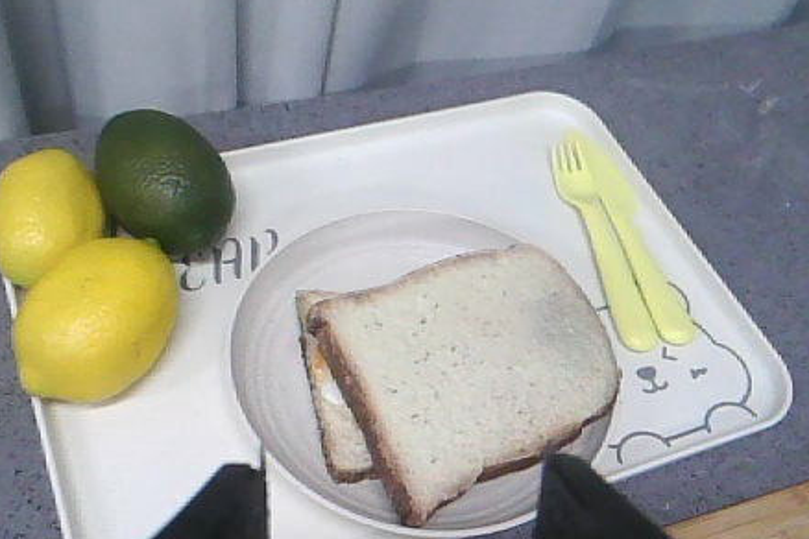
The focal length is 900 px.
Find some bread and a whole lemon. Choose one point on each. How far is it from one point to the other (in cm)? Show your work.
Bread: at (473, 364), depth ~ 42.7 cm
Whole lemon: at (95, 323), depth ~ 40.4 cm
Difference in the image plane ~ 17.2 cm
Depth difference = 42.7 - 40.4 = 2.3 cm
Total distance = sqrt(difference in the image plane**2 + depth difference**2) = sqrt(17.2**2 + 2.3**2) = 17.4 cm
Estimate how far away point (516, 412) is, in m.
0.42
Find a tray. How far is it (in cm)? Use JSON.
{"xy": [128, 458], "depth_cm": 42.7}
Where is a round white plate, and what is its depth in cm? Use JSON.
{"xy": [366, 250], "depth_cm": 53.0}
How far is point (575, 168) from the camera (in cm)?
58.5
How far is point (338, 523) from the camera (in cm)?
42.2
